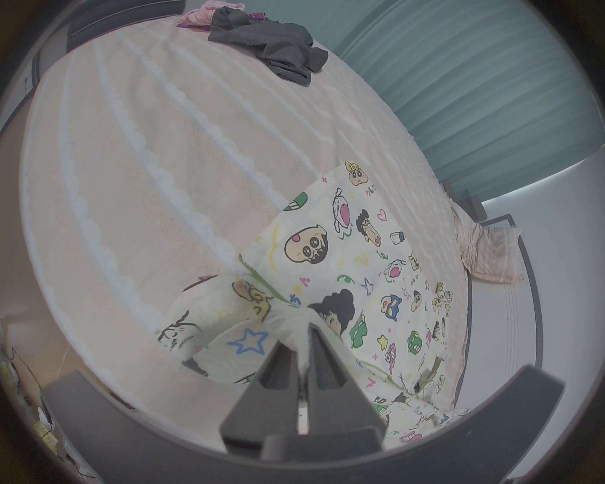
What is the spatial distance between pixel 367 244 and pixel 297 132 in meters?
0.194

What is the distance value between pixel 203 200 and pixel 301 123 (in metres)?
0.202

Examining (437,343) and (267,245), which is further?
(437,343)

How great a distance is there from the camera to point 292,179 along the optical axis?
18.4cm

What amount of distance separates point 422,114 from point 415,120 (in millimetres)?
76

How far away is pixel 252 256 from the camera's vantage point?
13.7 centimetres

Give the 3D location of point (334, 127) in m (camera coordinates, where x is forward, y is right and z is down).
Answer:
(0.274, 0.063, -0.222)

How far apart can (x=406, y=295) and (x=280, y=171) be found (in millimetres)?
283

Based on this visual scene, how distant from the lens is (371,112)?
18.19 inches

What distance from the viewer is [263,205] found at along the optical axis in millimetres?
157

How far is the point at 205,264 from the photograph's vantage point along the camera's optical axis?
0.117 meters

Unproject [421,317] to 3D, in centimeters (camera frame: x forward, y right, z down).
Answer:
(26.9, 24.6, 15.5)

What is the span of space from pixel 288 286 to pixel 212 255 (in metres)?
0.070

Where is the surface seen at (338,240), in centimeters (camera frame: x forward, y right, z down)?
(18.9, 4.3, -0.2)

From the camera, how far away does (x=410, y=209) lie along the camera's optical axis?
0.361 m

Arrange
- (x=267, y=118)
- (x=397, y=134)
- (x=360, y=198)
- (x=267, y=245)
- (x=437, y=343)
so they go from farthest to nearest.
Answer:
(x=397, y=134) → (x=437, y=343) → (x=360, y=198) → (x=267, y=118) → (x=267, y=245)

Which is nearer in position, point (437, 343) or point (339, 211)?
point (339, 211)

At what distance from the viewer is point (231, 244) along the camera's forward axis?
0.132 m

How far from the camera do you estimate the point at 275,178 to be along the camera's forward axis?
0.566 feet

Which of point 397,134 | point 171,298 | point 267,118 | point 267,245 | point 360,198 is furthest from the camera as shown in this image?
point 397,134

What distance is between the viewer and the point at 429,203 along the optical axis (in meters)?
0.499

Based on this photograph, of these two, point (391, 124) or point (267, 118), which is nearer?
point (267, 118)

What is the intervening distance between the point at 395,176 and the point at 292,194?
0.336m
